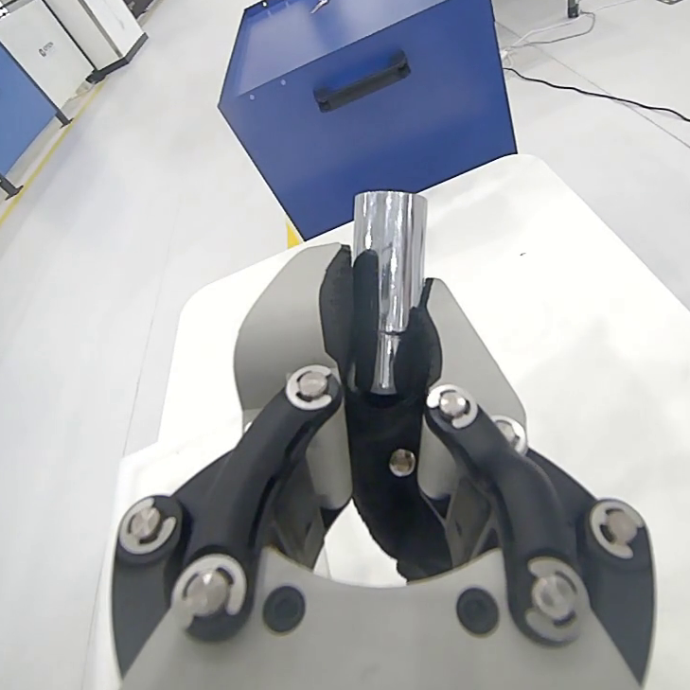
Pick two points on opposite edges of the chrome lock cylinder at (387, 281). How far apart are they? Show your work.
Actual size ≈ 5.1 cm
Edge pixels: (384, 393), (390, 190)
Size in the image = √((390 - 384)² + (393 - 190)²) = 203 px
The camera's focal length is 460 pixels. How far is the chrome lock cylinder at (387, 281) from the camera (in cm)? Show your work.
Depth = focal length × actual size / size in the image = 460 × 5.1 / 203 = 11.6 cm
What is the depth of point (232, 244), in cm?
193.6
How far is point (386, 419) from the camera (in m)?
0.104
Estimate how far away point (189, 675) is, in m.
0.052
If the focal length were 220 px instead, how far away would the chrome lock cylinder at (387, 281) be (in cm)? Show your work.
Depth = focal length × actual size / size in the image = 220 × 5.1 / 203 = 5.5 cm
